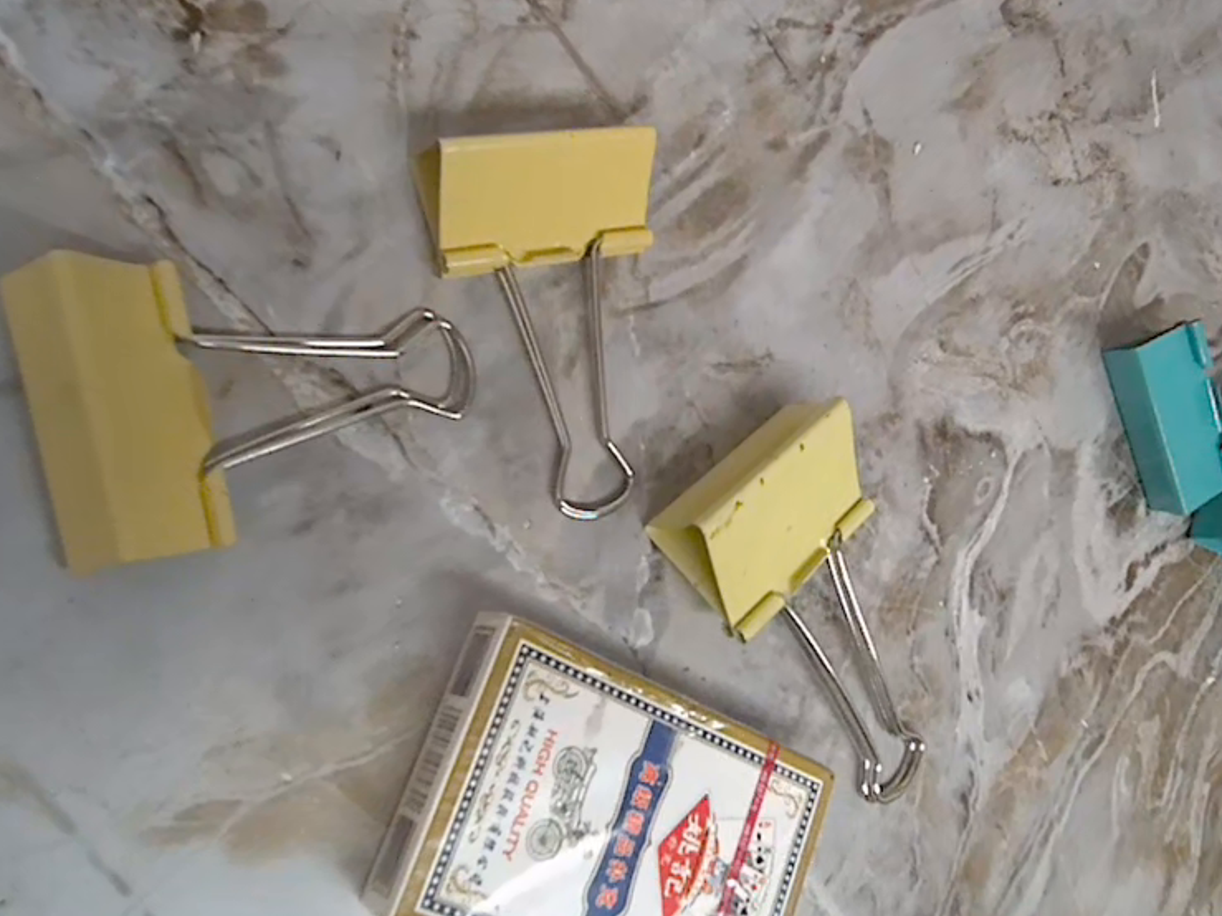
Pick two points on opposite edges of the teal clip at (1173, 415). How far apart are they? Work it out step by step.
True size ~ 4.9 cm
Edges: (1152, 339), (1199, 506)
Size in pixels = sqrt((1199 - 1152)**2 + (506 - 339)**2) = 173 px
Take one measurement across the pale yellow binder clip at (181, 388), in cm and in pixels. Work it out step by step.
True size ~ 7.8 cm
Edges: (34, 424), (450, 324)
Size in pixels = sqrt((450 - 34)**2 + (424 - 324)**2) = 428 px
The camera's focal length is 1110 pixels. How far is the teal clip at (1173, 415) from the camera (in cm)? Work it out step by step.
Distance = focal length * true size / size in pixels = 1110 * 4.9 / 173 = 31.4 cm
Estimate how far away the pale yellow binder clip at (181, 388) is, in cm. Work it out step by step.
Distance = focal length * true size / size in pixels = 1110 * 7.8 / 428 = 20.2 cm
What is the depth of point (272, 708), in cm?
21.5
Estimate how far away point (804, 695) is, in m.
0.280
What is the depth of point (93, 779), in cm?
19.9
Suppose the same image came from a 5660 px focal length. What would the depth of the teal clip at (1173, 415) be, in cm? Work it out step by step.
Distance = focal length * true size / size in pixels = 5660 * 4.9 / 173 = 160.3 cm
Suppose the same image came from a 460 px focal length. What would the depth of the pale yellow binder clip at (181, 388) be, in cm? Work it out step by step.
Distance = focal length * true size / size in pixels = 460 * 7.8 / 428 = 8.4 cm
